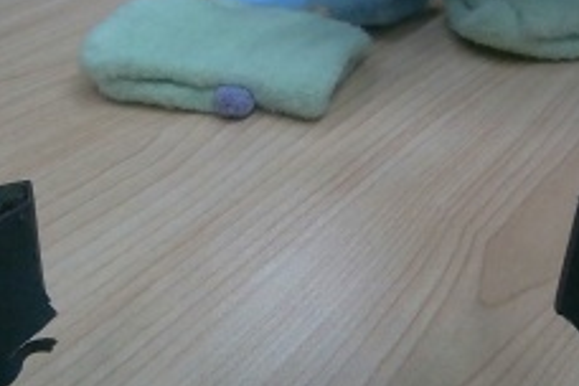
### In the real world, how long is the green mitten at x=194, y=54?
That's around 107mm.

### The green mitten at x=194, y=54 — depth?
Its depth is about 224mm.

